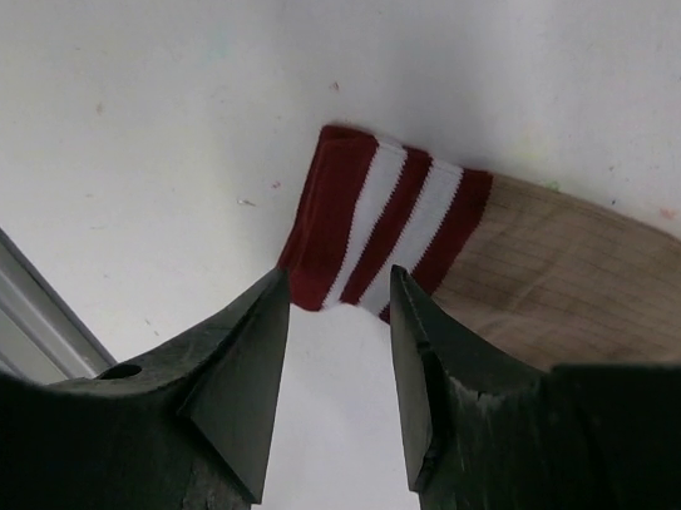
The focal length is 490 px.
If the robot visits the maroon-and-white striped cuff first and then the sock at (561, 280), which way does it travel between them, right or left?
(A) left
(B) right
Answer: (B) right
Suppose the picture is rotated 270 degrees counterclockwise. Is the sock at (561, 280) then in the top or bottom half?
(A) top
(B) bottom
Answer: (B) bottom
